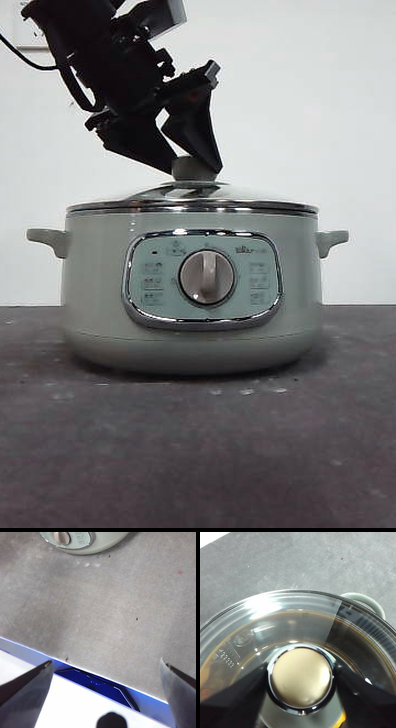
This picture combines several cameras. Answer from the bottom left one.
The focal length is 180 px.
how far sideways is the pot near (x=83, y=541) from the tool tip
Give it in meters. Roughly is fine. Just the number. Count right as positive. -0.05
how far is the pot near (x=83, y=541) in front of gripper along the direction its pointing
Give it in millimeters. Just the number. 279
